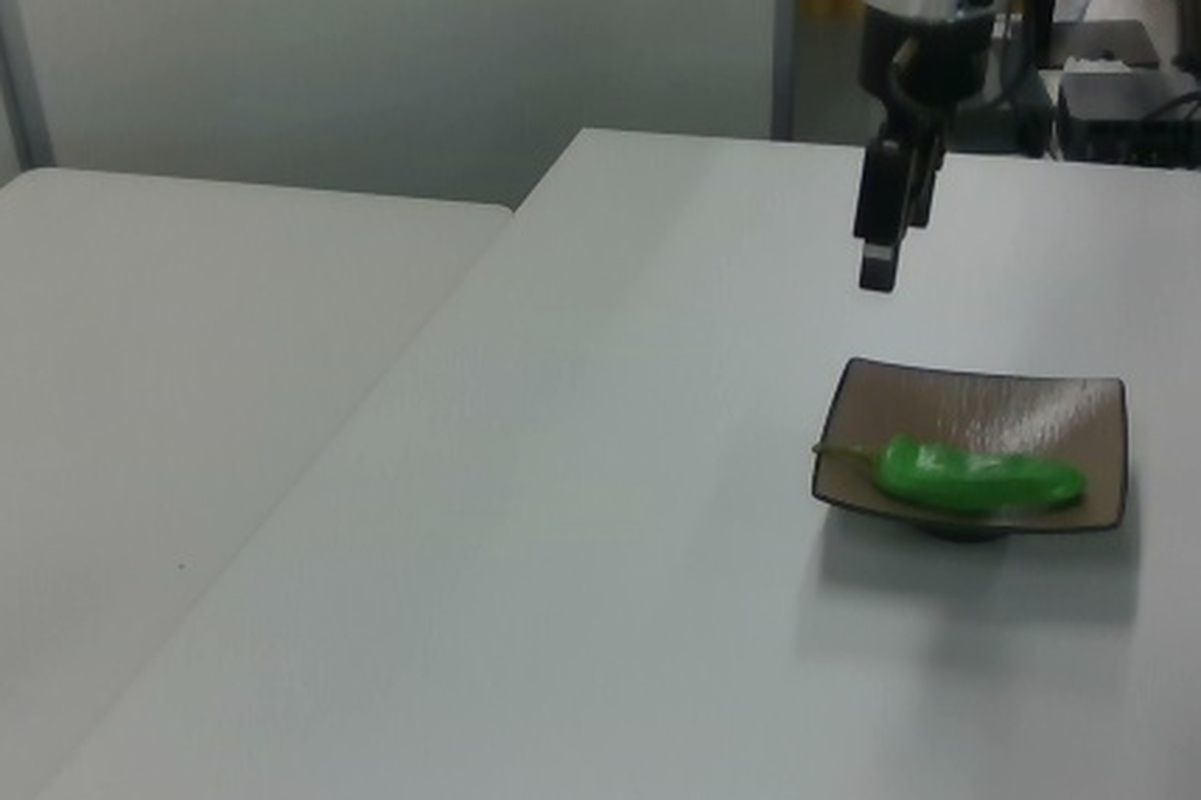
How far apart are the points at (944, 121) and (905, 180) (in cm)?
7.8
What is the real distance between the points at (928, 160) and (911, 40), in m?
0.074
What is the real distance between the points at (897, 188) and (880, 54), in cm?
7.8
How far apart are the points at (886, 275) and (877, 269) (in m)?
0.006
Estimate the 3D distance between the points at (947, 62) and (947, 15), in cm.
3.2
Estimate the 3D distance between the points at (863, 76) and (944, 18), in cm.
6.8
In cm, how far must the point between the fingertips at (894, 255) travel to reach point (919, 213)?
4.5
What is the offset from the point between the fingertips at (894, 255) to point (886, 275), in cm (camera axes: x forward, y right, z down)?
-5.1, -1.7, 2.2
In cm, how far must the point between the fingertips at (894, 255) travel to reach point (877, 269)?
5.9
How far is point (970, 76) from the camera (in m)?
0.997
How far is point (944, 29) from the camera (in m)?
0.994
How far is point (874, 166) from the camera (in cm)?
100.1
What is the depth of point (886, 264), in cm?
105.0
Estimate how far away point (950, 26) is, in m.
0.997
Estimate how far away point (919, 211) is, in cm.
112.7
